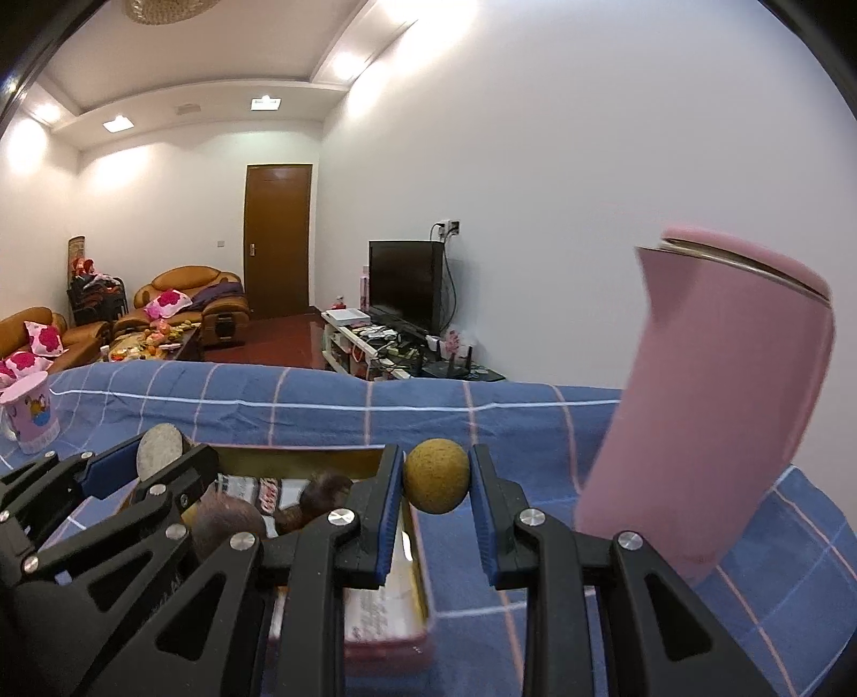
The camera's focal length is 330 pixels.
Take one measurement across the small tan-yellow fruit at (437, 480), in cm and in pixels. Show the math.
Actual span ≈ 2.7 cm
Opposite edges: (436, 438), (438, 514)
Apparent span = √((438 − 436)² + (514 − 438)²) = 76 px
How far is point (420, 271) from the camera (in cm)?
156.8
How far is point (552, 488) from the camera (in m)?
0.253
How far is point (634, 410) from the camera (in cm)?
17.1
